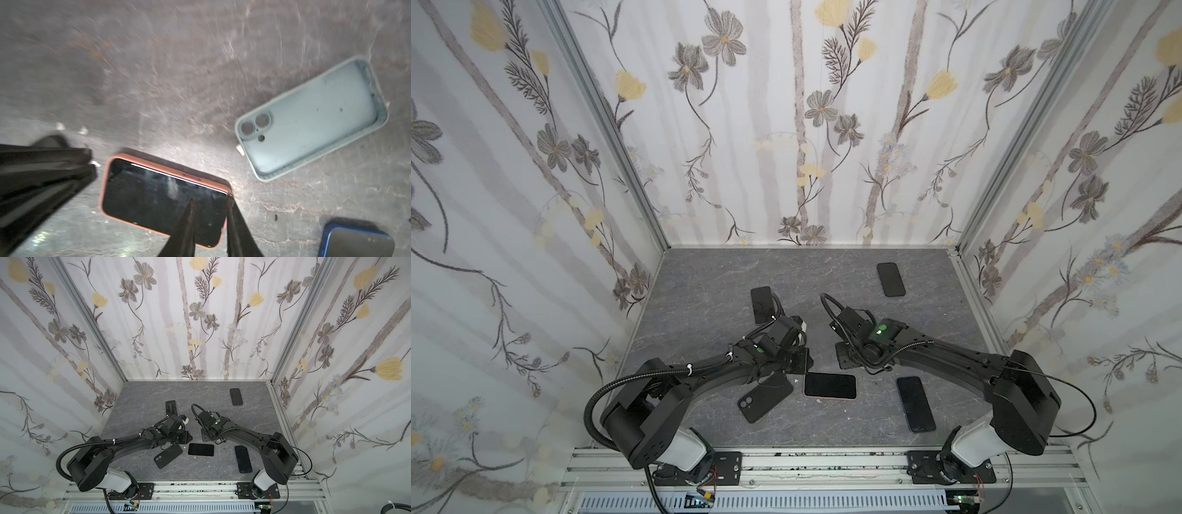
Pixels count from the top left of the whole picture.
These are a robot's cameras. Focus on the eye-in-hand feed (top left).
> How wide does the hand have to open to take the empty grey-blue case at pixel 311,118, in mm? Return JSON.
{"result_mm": 80}
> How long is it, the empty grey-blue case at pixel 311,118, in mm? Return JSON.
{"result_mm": 161}
